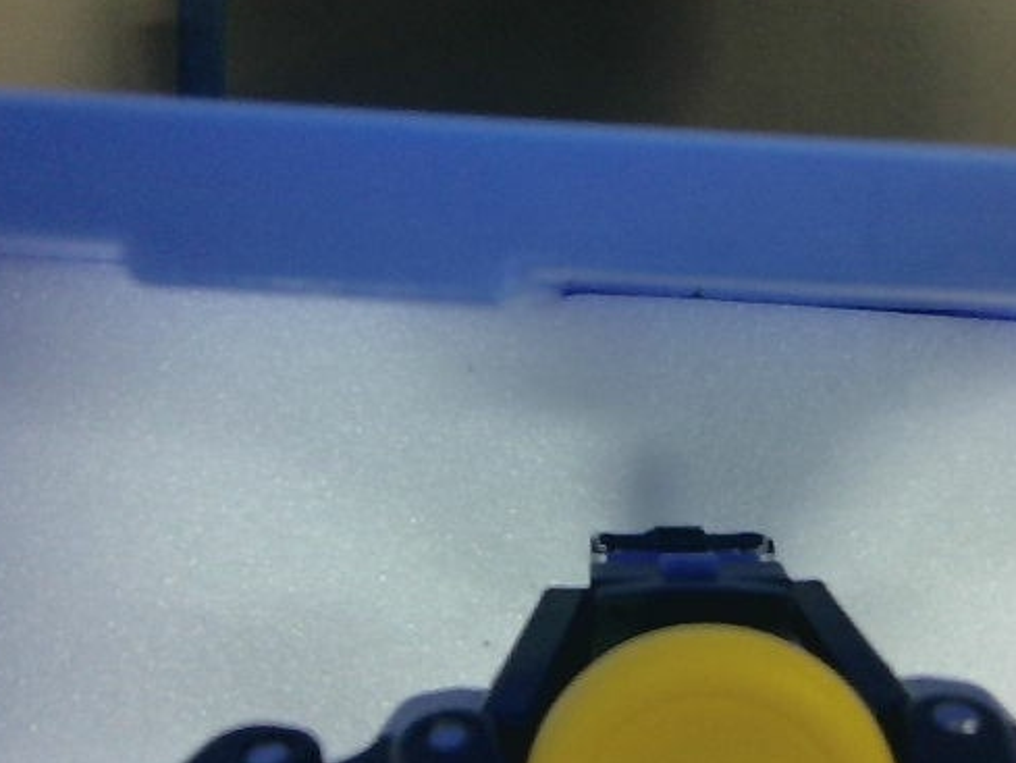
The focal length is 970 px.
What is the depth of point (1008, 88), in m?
0.21
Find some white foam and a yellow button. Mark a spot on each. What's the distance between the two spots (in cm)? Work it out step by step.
White foam: at (227, 508), depth ≈ 19.1 cm
Yellow button: at (690, 705), depth ≈ 10.7 cm
Offset in the image plane ≈ 8.4 cm
Depth offset = 19.1 − 10.7 = 8.4 cm
Distance = √(offset in the image plane² + depth offset²) = √(8.4² + 8.4²) = 11.9 cm
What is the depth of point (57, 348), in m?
0.19
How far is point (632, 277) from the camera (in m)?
0.07
